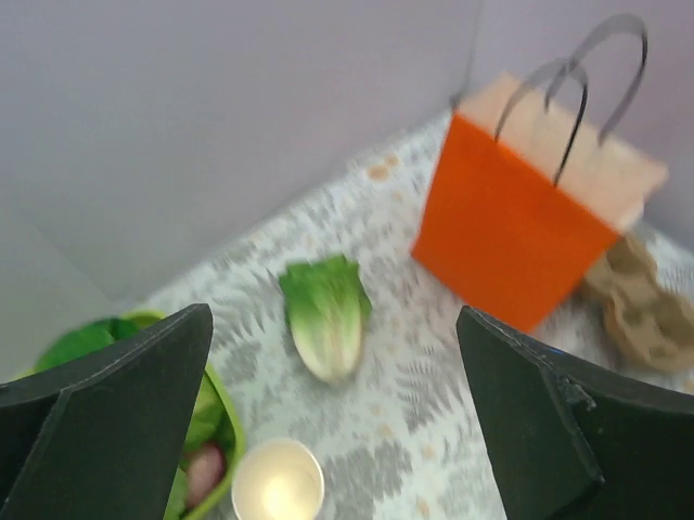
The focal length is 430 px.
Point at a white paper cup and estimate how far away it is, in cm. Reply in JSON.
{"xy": [278, 484], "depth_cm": 42.4}
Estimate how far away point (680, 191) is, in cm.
65.5
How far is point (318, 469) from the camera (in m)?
0.418
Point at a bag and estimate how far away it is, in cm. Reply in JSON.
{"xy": [512, 235], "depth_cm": 47.9}
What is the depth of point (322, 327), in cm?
53.9
